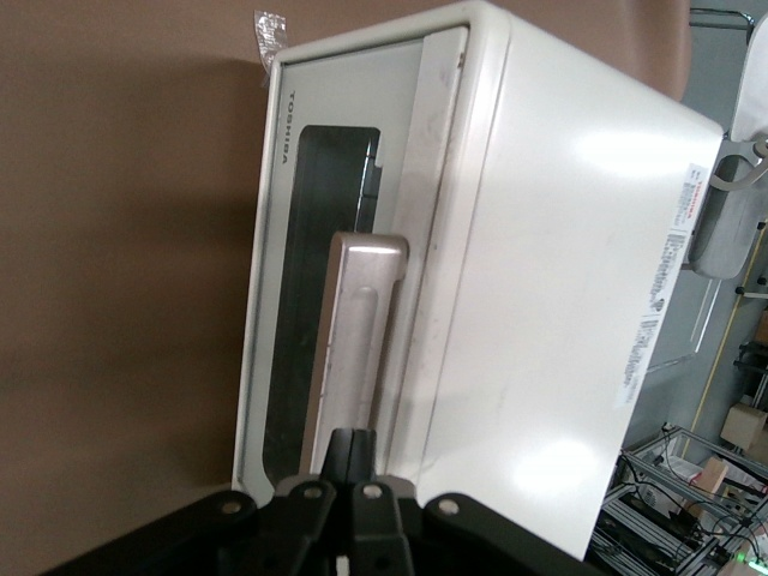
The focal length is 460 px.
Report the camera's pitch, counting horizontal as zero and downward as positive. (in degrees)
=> approx. 51 degrees
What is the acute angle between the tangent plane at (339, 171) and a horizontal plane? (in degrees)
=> approx. 88 degrees
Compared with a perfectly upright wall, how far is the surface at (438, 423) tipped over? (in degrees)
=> approx. 89 degrees
